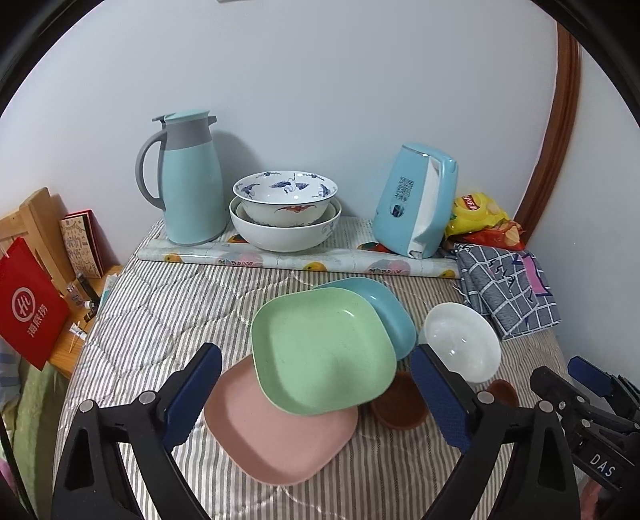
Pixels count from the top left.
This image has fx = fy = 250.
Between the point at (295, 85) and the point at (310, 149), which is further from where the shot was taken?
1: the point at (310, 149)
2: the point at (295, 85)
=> 1
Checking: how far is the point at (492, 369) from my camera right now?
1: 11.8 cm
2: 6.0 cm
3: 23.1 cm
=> 3
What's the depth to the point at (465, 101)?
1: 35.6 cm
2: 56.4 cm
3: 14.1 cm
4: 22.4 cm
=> 1
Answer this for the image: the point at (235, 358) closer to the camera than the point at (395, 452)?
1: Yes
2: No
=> 2
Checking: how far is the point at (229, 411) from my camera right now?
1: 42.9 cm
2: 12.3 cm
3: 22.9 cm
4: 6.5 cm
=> 3
